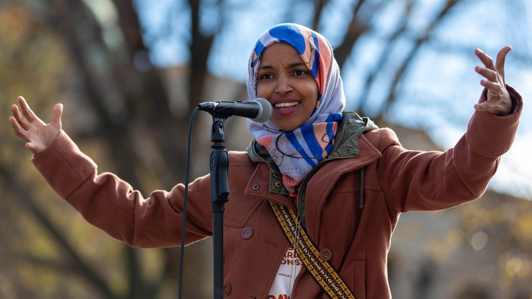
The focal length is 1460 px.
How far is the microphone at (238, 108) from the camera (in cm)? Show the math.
Edges: (198, 110), (272, 110)
Real span across the view ≈ 27.7 cm
Span in the image = 272 - 198 = 74 px
Depth = focal length × real span / span in the image = 1460 × 27.7 / 74 = 546.5 cm
